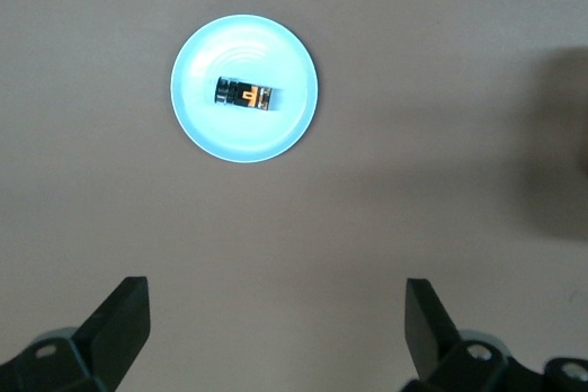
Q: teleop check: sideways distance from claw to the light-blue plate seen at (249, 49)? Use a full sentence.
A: I need to move sideways to line up with the light-blue plate seen at (249, 49), and the move is 6.0 centimeters to the left.
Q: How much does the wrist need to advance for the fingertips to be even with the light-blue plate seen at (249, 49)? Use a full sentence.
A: The light-blue plate seen at (249, 49) lies ahead of the gripper tips, along the gripper axis, by 40.3 centimeters.
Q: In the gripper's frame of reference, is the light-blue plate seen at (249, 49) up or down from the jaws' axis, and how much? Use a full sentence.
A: Looking through the wrist camera, the vertical separation between the gripper's forward line and the light-blue plate seen at (249, 49) is 14.0 centimeters up.
